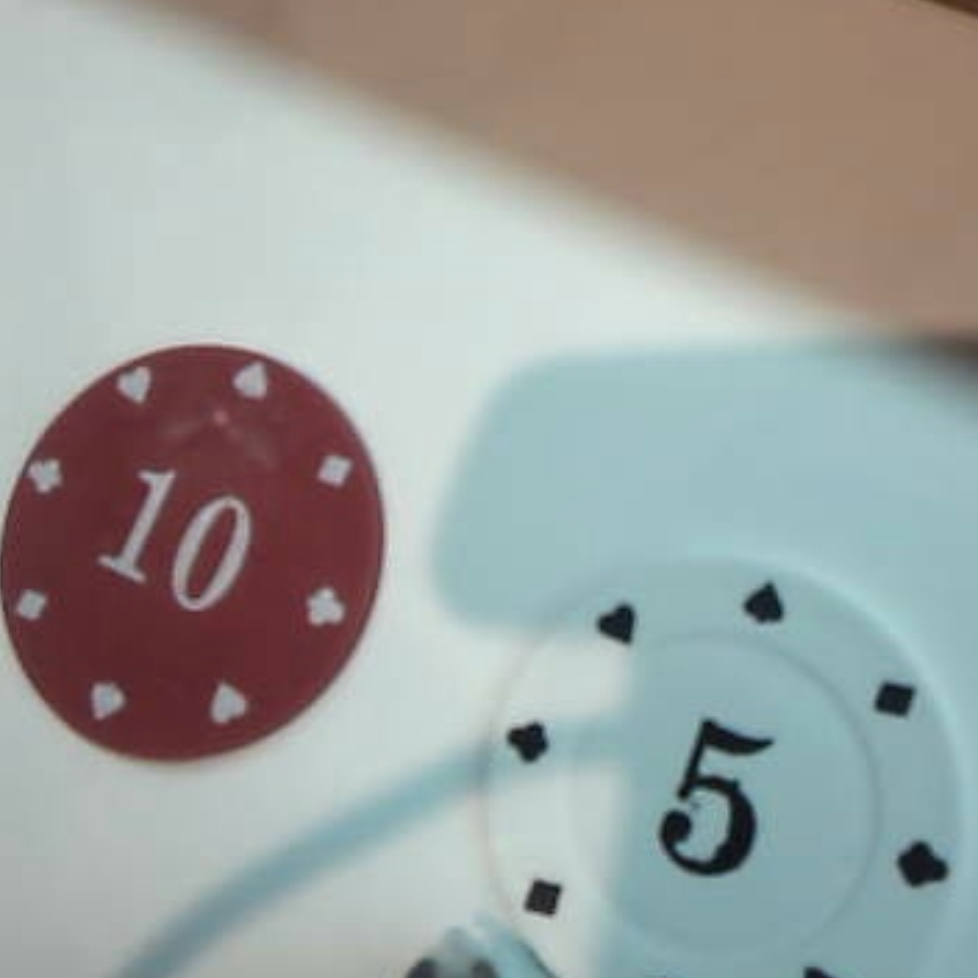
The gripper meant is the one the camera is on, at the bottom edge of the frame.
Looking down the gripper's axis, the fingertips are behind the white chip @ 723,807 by 0.5 inches.
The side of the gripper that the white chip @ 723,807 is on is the right.
